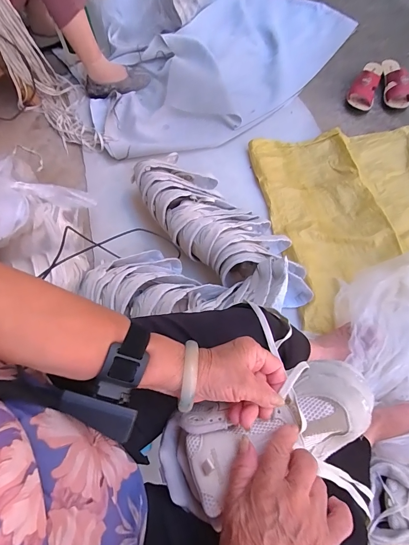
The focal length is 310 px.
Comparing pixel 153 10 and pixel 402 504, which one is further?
pixel 153 10

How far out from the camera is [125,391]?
28.5 centimetres

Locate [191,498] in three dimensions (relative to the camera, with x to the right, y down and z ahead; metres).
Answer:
(-0.014, 0.243, 0.333)

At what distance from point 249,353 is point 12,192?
28.11 inches

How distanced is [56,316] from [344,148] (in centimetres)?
96.2

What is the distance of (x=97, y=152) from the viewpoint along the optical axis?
3.286ft

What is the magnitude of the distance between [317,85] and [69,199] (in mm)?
944

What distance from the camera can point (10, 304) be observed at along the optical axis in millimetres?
245

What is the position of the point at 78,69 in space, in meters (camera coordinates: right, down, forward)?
(-0.441, -0.709, 1.079)

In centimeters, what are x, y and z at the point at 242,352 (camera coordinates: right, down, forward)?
(3.8, 7.8, 30.4)

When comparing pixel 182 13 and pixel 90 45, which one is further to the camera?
pixel 182 13

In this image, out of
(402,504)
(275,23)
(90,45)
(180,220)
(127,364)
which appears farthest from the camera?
(275,23)

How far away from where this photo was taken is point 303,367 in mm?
335

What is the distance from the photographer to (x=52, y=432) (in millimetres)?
268

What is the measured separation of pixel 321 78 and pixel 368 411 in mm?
1188

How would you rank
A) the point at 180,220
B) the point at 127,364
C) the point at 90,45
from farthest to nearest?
the point at 90,45 > the point at 180,220 > the point at 127,364

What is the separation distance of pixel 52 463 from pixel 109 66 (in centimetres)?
117.7

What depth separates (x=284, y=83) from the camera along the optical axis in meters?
1.079

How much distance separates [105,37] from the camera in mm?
1156

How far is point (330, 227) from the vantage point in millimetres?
863

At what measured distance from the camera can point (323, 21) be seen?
1.260 meters

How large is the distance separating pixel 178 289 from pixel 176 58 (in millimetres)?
875

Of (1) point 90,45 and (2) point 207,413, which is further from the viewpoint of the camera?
(1) point 90,45
